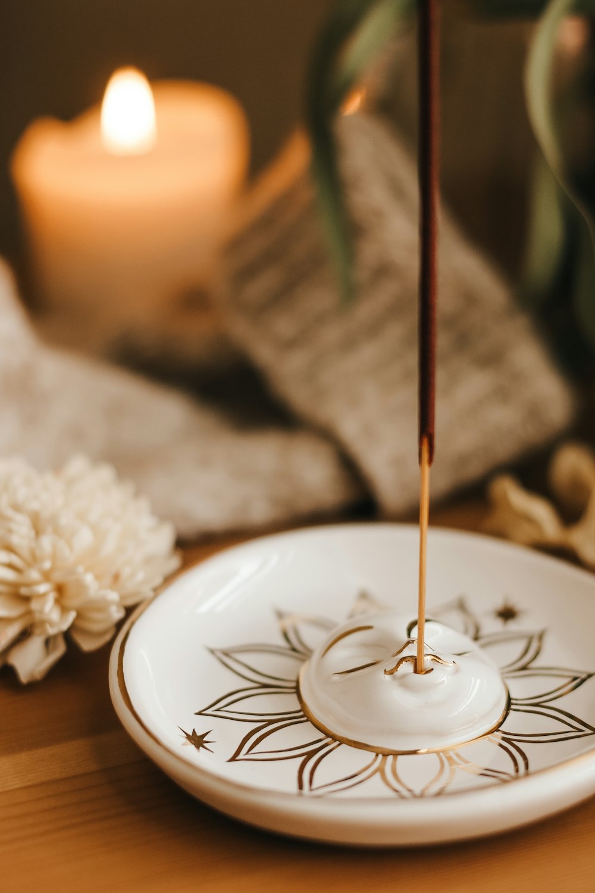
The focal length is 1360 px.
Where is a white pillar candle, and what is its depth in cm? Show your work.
Pixel: (131, 197)
Edge pixels: (53, 308), (208, 87)
Span in pixels = √((208 − 53)² + (308 − 87)²) = 270 px
Physical span ≈ 9.0 cm
Distance from the camera = focal length × physical span / span in pixels = 1360 × 9.0 / 270 = 45.3 cm
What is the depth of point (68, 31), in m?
0.508
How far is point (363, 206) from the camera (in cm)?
35.8
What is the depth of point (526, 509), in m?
0.321
